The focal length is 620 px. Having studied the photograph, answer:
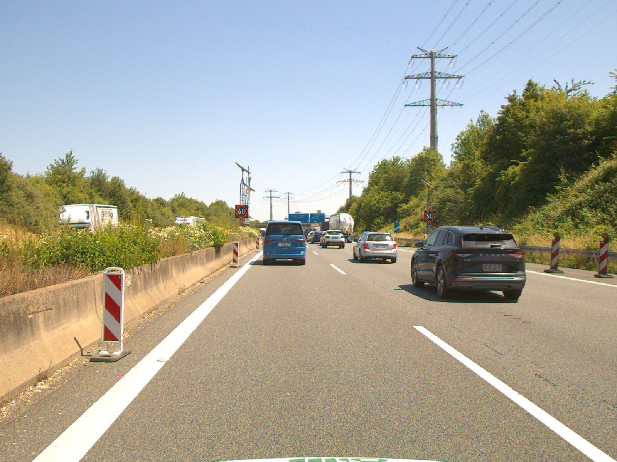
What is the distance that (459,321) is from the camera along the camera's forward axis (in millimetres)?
10468

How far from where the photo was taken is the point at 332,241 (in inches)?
2109

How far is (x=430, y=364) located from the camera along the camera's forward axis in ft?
23.2

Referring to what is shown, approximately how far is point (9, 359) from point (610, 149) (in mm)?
45506

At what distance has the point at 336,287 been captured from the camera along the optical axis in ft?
53.6

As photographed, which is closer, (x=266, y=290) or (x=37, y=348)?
(x=37, y=348)

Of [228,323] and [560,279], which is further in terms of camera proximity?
[560,279]

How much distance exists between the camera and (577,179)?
1678 inches

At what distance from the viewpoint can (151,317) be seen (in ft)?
34.7

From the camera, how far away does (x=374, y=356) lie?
752 centimetres

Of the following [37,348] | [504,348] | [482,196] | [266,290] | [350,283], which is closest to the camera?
[37,348]

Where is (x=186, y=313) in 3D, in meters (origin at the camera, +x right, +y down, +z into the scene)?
(-2.18, 1.40, 11.09)

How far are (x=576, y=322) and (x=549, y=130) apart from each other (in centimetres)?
4022

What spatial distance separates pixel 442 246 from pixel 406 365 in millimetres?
8069

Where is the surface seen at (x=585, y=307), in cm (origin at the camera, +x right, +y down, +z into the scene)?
(549, 146, 1240)

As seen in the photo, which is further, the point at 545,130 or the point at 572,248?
the point at 545,130

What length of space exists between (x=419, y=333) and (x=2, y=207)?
6066cm

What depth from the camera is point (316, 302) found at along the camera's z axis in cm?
1315

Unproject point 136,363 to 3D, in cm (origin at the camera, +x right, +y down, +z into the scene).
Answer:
(-193, 142, 698)

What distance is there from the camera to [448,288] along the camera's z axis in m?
13.8

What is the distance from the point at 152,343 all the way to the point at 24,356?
2.40m

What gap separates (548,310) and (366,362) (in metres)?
6.16

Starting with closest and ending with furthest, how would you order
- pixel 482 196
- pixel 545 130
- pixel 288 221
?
pixel 288 221, pixel 545 130, pixel 482 196
